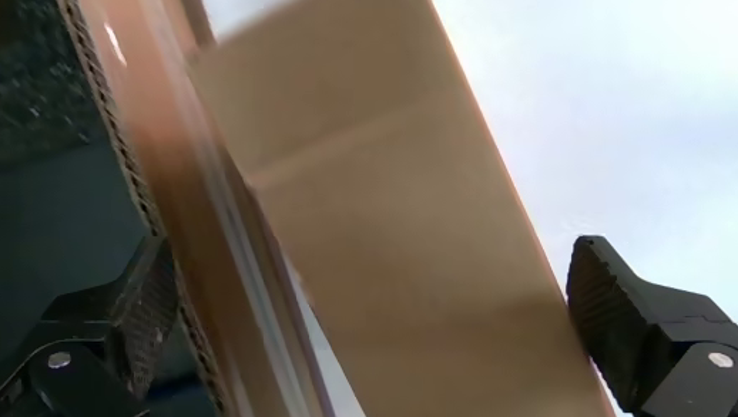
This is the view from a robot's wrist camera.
Prompt: I need to know if the spot at pixel x=134, y=147 is closer than 110 mm to the camera.
(A) No
(B) Yes
Response: A

Prompt: In this image, is the spot at pixel x=647, y=171 over 930 mm away from the camera?
(A) No
(B) Yes
Response: A

Prompt: Does the spot at pixel x=50, y=281 sit beyond the 800 mm mark from the camera?
(A) No
(B) Yes
Response: A

